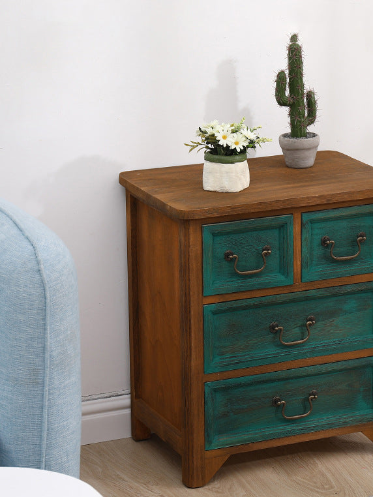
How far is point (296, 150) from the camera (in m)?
3.938
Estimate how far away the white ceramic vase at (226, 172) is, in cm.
356.8
